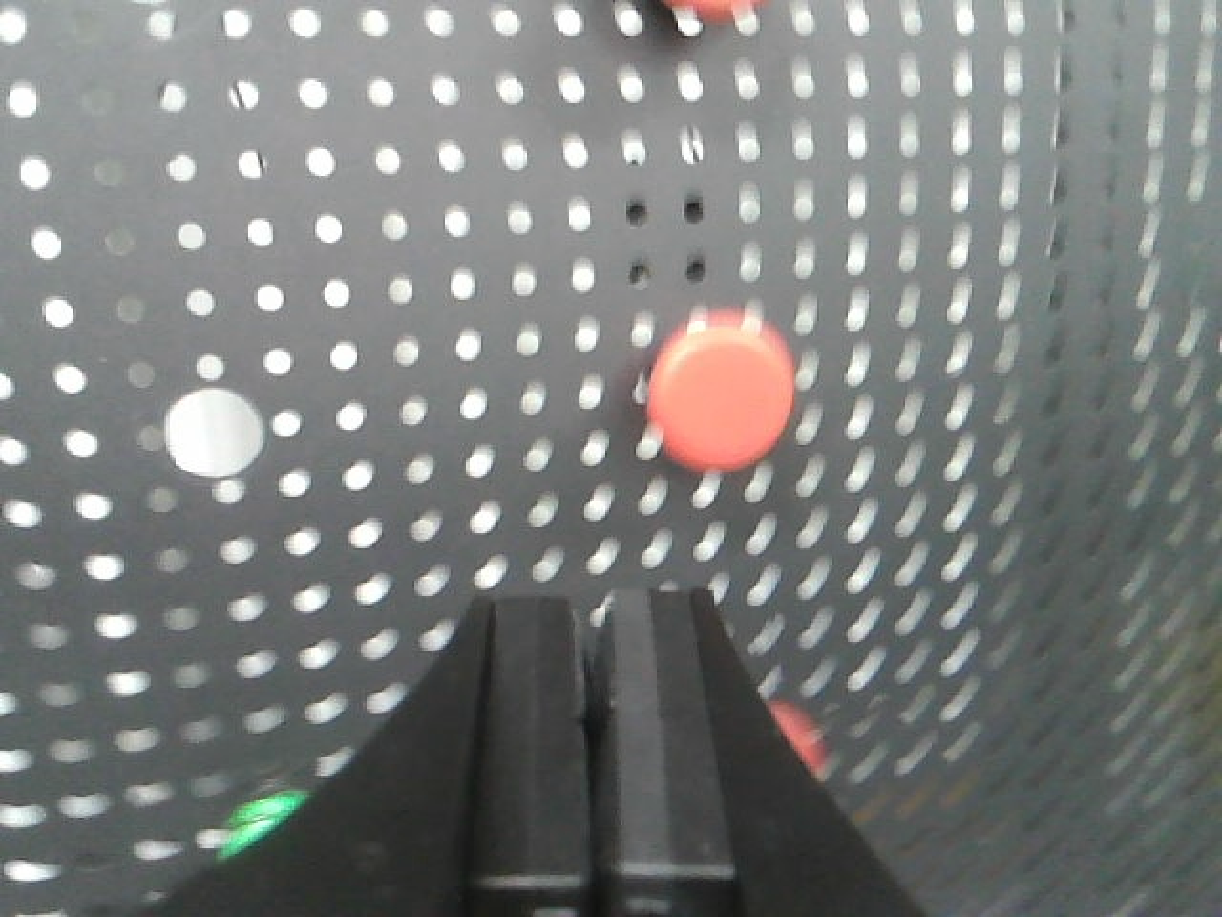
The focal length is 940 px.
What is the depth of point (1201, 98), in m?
0.27
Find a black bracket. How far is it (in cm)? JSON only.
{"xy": [545, 782], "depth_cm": 8.1}
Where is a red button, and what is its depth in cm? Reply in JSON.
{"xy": [722, 373], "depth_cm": 24.5}
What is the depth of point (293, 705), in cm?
25.2
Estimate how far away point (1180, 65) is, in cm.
26.8
